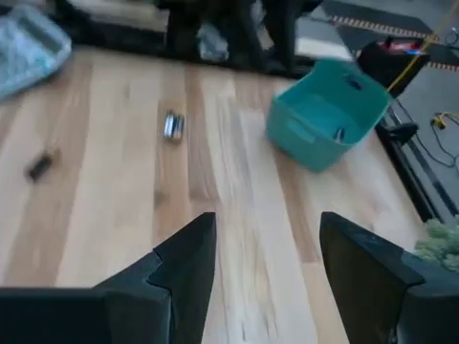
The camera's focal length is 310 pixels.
Must the end effector translate rightward to align with the black-and-copper battery at pixel [174, 119]? Answer yes or no. Answer: no
remaining TCP advance to the black-and-copper battery at pixel [174, 119]? Reply in plain English. Answer: Roughly 350 mm.
